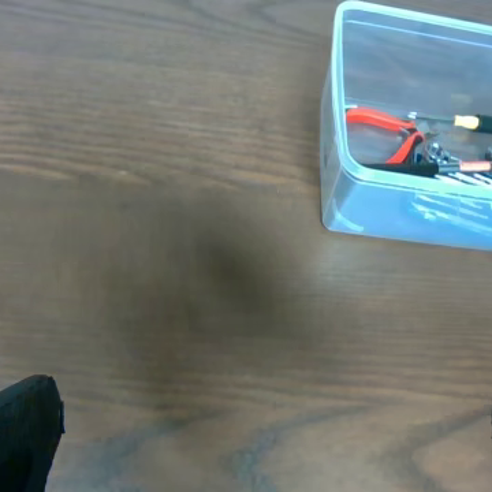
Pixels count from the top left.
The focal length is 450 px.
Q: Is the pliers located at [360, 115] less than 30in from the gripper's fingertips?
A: yes
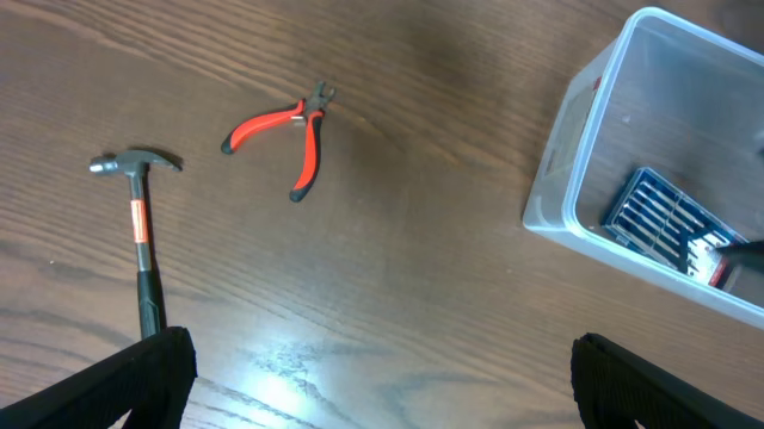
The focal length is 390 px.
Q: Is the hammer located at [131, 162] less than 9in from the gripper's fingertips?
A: no
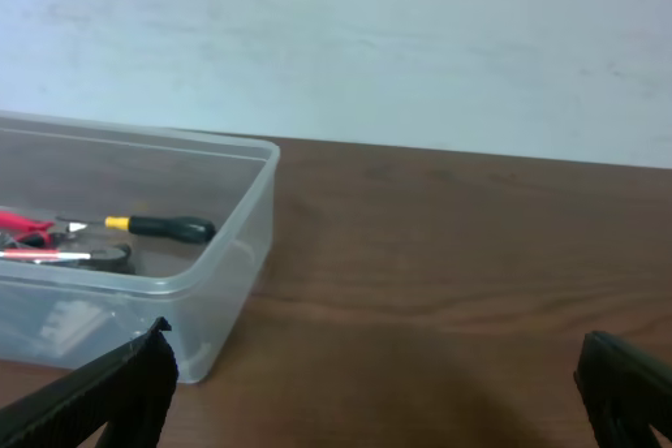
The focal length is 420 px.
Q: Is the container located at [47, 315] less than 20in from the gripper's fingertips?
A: yes
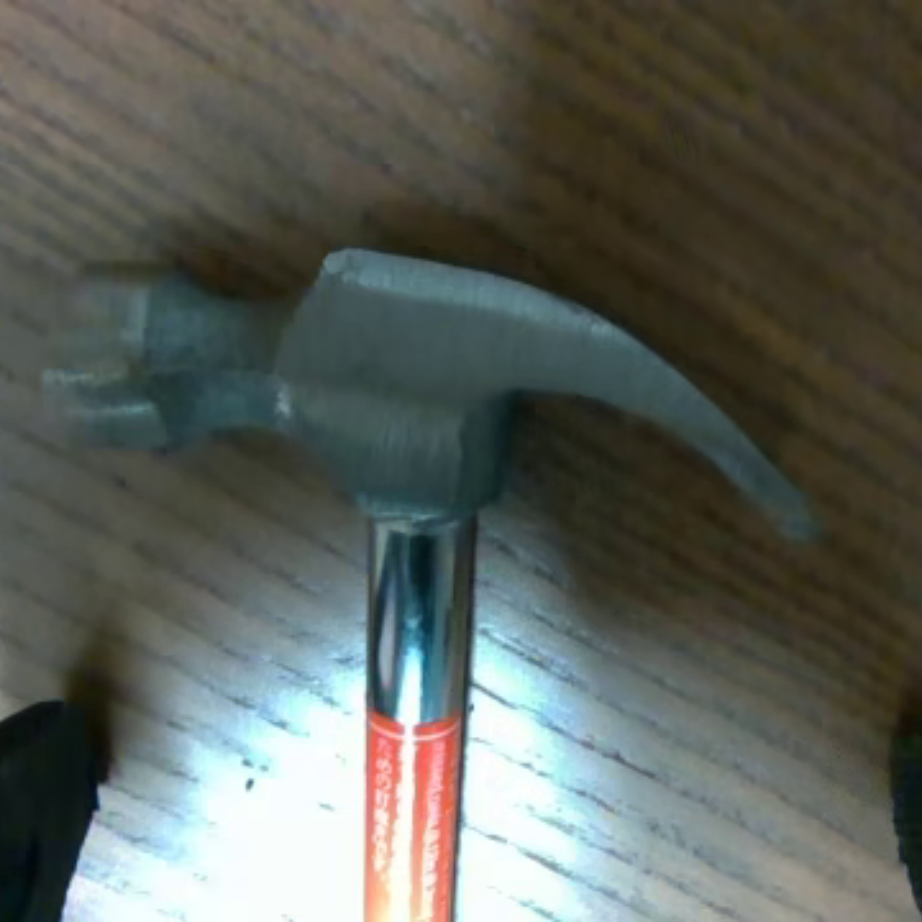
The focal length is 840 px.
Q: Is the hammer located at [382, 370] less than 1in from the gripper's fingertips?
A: no
